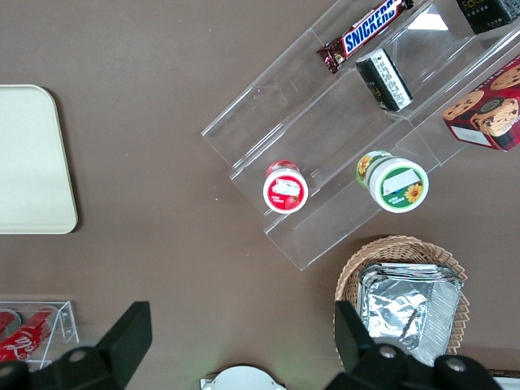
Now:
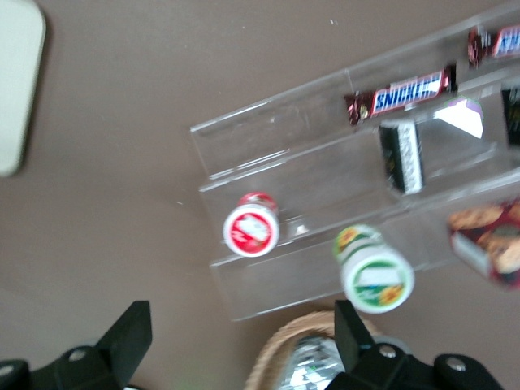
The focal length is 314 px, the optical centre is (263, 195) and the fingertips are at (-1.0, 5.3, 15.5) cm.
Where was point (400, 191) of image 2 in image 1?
[394, 110]
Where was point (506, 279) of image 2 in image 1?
[504, 138]
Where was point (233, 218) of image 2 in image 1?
[268, 187]
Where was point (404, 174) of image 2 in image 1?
[391, 94]
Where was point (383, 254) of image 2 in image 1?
[395, 163]
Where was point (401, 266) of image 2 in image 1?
[414, 167]
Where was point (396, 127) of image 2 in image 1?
[369, 58]
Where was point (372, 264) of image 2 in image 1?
[389, 174]
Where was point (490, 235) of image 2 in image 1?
[478, 111]
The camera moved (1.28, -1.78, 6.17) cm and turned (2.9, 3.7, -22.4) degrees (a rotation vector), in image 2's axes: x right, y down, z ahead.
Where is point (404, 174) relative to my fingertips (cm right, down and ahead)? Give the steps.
Match in image 1: (391, 94)
Lens distortion: small
Corrected for the turn = (391, 94) rotated by (-2.9, -3.7, 22.4) degrees = (392, 163)
Disparity in x = 392 - 404 = -12 px
Pixels from centre = 392 - 263 = 129 px
Depth = (focal length × move right - pixels from centre × move ahead) / disparity = (314 × 1.28 - 129 × 6.17) / (-12) = (401.92 - 795.93) / (-12) = -394.01 / (-12) = 32.8 cm
Right of the camera = (x - centre x) × depth / focal length = (404 - 263) × 32.8 / 314 = 14.7 cm
Down from the camera = (y - centre y) × depth / focal length = (174 - 195) × 32.8 / 314 = -2.2 cm
Offset = (right, down, depth) - fingertips = (14.7, -2.2, 32.8) - (-1.0, 5.3, 15.5) = (15.7, -7.5, 17.3) cm
Would the fingertips close on that exact spot? no
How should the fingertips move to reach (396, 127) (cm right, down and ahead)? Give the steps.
Match in image 1: (369, 58)
Lens distortion: small
Corrected for the turn = (369, 58) rotated by (-2.9, -3.7, 22.4) degrees = (385, 124)
Disparity in x = 385 - 396 = -11 px
Pixels from centre = 385 - 263 = 122 px
Depth = (focal length × move right - pixels from centre × move ahead) / disparity = (314 × 1.28 - 122 × 6.17) / (-11) = (401.92 - 752.74) / (-11) = -350.82 / (-11) = 31.9 cm
Right of the camera = (x - centre x) × depth / focal length = (396 - 263) × 31.9 / 314 = 13.5 cm
Down from the camera = (y - centre y) × depth / focal length = (127 - 195) × 31.9 / 314 = -6.9 cm
Offset = (right, down, depth) - fingertips = (13.5, -6.9, 31.9) - (-1.0, 5.3, 15.5) = (14.5, -12.2, 16.4) cm
Would the fingertips close on that exact spot? no
